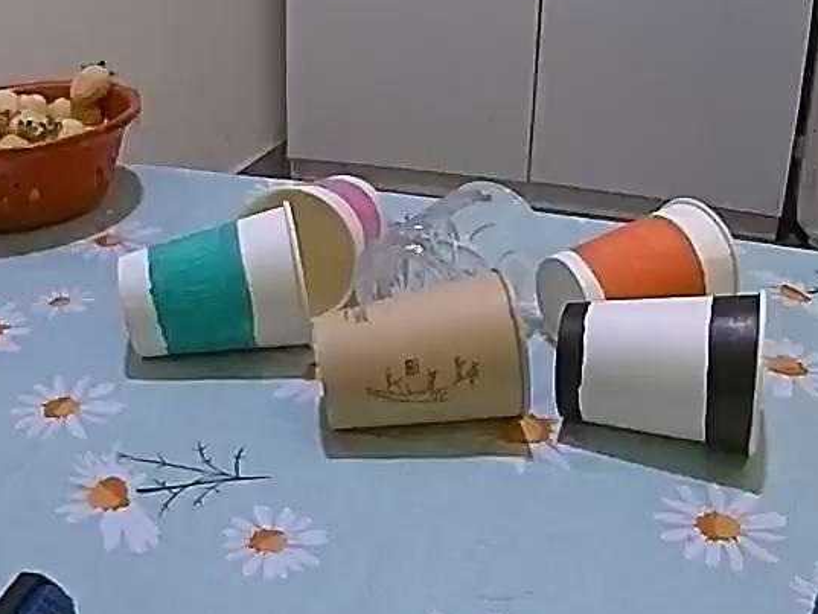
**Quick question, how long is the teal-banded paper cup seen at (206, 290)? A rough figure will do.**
About 9 centimetres.

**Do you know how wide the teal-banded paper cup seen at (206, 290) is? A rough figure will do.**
About 6 centimetres.

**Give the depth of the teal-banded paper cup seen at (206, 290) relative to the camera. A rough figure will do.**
About 44 centimetres.

